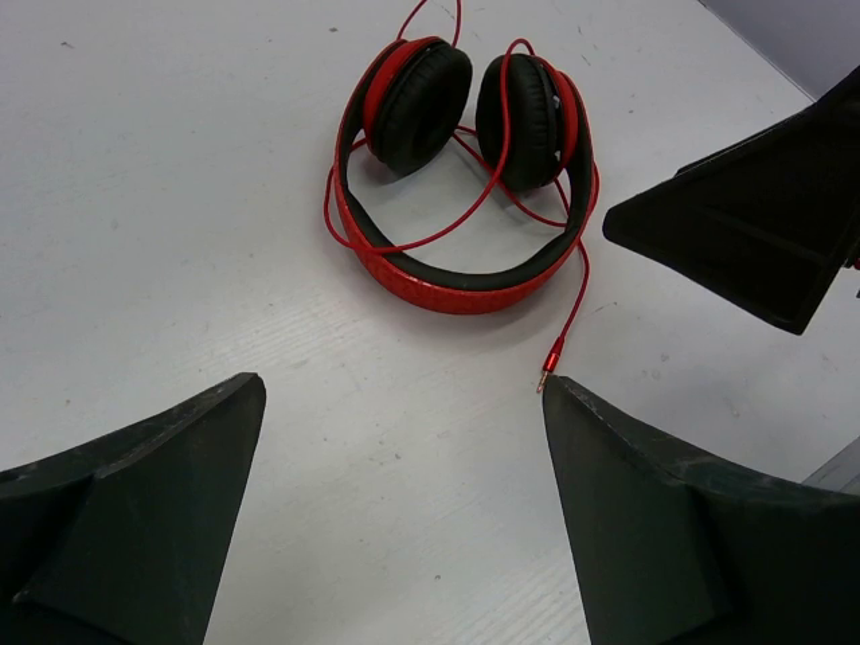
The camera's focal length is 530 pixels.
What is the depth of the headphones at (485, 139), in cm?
33.5
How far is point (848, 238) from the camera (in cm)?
15.6
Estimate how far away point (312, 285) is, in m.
0.338
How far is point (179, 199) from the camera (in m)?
0.352
